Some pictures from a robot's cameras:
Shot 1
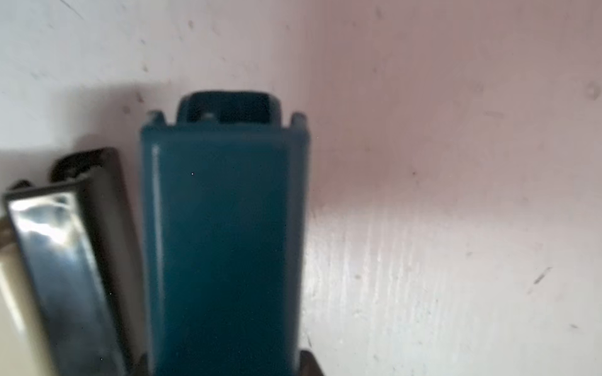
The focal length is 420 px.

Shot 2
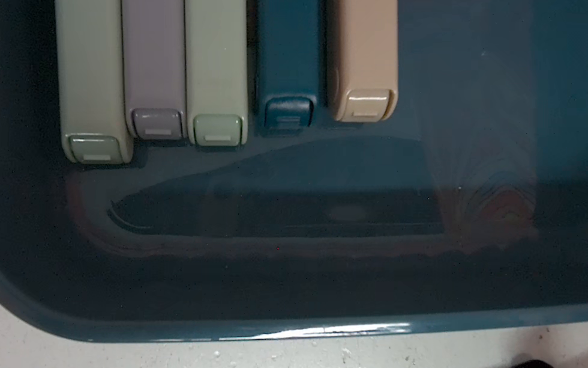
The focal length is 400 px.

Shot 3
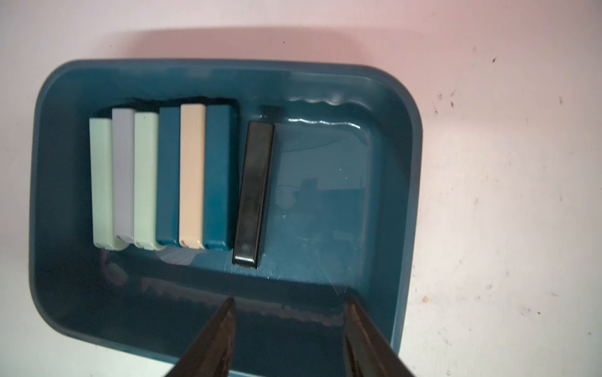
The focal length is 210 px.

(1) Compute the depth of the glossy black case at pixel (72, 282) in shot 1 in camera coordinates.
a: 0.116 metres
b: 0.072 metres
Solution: a
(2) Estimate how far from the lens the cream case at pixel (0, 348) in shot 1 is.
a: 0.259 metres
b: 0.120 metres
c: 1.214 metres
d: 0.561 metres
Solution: b
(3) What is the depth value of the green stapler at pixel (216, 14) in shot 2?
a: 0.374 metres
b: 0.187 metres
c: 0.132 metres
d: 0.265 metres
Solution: b
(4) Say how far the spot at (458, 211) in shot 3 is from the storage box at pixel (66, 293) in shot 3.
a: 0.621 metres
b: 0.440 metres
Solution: b
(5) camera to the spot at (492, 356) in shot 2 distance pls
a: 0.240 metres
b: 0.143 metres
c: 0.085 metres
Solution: a
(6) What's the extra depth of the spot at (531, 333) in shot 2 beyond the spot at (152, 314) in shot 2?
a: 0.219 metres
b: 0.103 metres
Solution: b
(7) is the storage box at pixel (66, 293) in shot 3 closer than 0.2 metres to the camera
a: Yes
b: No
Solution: b
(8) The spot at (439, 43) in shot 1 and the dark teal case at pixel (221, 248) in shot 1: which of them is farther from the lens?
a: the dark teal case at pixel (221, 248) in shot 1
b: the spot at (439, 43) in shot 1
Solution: b
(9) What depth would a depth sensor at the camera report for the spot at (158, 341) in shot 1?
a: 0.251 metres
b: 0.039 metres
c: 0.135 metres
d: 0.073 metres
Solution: d
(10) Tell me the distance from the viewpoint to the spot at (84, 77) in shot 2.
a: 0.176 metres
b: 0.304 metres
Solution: a
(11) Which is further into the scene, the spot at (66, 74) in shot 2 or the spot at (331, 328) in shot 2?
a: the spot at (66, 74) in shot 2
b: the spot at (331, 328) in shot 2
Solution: a
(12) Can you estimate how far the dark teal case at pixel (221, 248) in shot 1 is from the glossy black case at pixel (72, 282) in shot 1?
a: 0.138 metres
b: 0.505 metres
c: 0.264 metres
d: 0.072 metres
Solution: d
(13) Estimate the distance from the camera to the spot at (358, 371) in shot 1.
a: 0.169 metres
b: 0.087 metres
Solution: a
